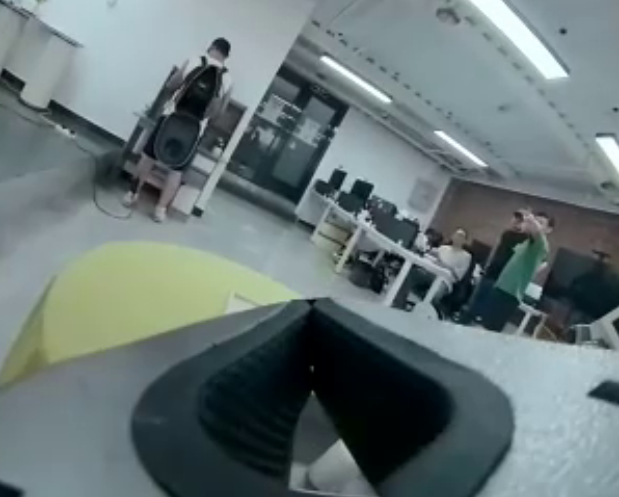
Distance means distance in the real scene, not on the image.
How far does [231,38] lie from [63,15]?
191.8cm

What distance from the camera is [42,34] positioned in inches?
80.17

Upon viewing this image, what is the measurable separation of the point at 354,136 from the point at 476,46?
2.32 meters

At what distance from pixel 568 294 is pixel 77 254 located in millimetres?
5495

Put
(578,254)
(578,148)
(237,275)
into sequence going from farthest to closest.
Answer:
(578,254) > (578,148) > (237,275)

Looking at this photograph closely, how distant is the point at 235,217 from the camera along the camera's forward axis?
13.150 ft

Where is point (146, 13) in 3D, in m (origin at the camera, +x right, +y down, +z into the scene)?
(-1.767, -2.341, 2.417)

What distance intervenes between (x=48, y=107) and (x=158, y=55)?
1.33 metres

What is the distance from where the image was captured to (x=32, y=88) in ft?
6.76

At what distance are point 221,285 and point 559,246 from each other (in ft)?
17.39

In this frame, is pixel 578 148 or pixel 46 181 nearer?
pixel 46 181

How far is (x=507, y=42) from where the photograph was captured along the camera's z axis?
2.16 m

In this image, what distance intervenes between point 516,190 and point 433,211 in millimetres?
1419

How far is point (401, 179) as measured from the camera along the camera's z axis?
479.7cm

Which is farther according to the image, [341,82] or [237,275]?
[341,82]

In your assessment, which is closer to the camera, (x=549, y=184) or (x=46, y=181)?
(x=46, y=181)

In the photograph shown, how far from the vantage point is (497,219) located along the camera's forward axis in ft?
15.56

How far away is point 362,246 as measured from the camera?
176.14 inches

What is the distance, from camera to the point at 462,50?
8.718 ft

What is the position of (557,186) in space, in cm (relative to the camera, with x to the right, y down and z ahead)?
(388.1, -71.5, 415.6)

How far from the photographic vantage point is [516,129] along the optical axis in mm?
3748

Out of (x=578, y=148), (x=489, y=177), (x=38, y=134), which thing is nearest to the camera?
(x=38, y=134)

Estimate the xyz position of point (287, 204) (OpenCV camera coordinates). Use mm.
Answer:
(-334, -654, 4795)
